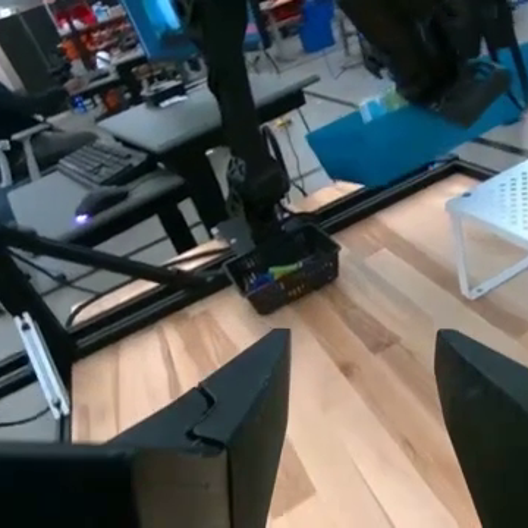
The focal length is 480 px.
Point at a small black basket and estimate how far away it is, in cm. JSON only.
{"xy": [307, 244], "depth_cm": 76.2}
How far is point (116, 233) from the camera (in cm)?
105.8
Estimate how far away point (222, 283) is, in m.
0.779
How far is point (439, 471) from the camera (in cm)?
42.7
